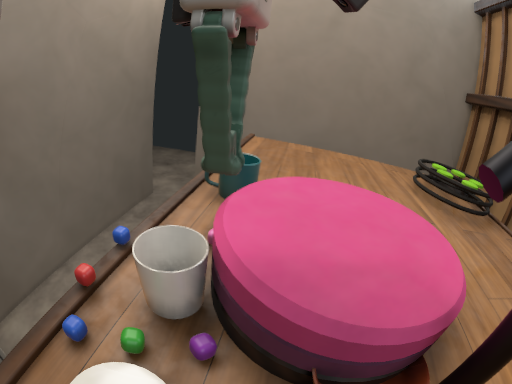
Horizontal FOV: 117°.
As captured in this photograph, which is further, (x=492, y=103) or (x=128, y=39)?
(x=128, y=39)

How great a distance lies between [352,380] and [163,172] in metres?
2.905

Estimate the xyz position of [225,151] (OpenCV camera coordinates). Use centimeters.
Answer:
(-2.4, -3.1, 19.2)

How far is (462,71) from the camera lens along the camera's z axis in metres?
1.265

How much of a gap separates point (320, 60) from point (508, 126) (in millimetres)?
1336

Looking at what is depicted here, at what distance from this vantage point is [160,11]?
1597 mm

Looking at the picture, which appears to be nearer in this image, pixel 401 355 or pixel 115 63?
pixel 401 355

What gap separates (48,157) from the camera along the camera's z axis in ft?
3.363

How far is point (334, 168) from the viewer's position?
3.291ft

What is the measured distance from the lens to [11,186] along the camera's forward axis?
80.4cm

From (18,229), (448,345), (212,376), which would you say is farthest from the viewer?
(18,229)

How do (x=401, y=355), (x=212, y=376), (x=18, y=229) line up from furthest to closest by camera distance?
(x=18, y=229) → (x=212, y=376) → (x=401, y=355)

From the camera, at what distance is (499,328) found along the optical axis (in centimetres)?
11.5

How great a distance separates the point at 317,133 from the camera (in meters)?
1.693

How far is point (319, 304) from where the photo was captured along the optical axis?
0.642 feet

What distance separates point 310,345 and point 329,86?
166.9 cm

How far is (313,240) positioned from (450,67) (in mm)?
1933

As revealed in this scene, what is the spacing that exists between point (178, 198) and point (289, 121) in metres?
1.316

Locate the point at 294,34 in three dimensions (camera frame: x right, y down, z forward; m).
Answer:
(0.260, -1.064, 1.456)

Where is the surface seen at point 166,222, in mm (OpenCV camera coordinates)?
(-180, 61, 481)

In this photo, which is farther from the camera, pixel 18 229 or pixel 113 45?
pixel 113 45

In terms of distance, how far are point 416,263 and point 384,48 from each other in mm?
1678

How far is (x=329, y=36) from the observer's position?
4.646 ft
